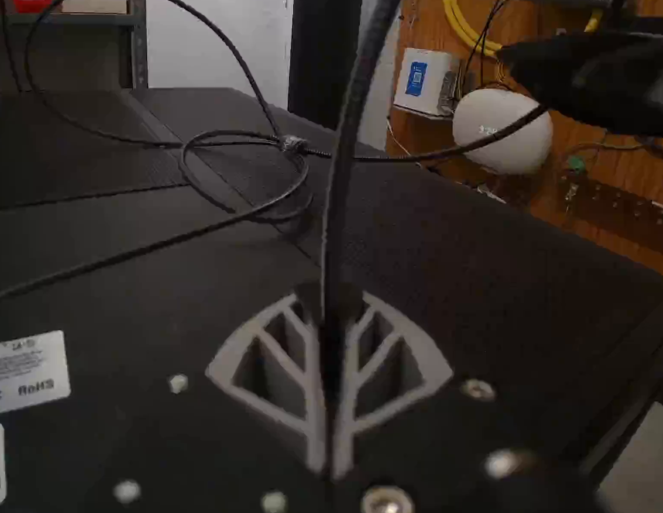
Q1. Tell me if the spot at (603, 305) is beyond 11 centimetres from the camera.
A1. Yes

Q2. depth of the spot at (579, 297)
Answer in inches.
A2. About 7.1 inches

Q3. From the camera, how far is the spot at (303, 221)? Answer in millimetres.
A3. About 224 millimetres

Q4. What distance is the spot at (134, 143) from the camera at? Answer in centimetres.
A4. About 31.6 centimetres

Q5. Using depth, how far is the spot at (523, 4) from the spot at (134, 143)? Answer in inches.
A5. About 43.3 inches

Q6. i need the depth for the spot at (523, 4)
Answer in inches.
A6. About 38.4 inches

